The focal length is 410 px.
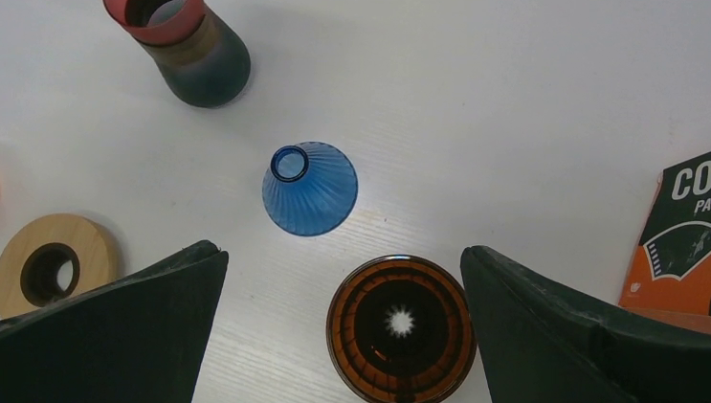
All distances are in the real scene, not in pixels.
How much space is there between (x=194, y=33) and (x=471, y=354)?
33.1cm

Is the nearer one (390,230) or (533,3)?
(390,230)

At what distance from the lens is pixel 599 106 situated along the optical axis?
39.6cm

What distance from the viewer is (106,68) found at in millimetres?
463

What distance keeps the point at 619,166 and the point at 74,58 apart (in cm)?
59.5

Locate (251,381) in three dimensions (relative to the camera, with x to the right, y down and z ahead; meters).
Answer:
(-0.095, 0.164, 0.375)

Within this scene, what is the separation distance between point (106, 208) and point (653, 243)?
51.5 cm

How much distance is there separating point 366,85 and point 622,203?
10.42 inches

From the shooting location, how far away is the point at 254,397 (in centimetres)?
37.1

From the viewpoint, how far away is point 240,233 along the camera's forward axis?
1.329 ft

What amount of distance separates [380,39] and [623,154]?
26.1 centimetres

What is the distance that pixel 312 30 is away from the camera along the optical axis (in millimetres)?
445

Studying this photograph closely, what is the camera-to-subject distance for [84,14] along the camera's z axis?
48.3cm

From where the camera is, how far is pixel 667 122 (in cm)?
38.6

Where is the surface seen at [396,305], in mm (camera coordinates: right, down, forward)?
(36, 93, 368)

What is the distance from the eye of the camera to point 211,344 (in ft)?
1.26

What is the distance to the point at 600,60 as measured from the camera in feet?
1.33

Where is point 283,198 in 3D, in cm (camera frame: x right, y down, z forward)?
(-6.8, -0.3, 39.1)

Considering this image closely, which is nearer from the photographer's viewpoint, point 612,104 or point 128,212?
point 612,104

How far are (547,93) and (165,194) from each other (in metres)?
0.40
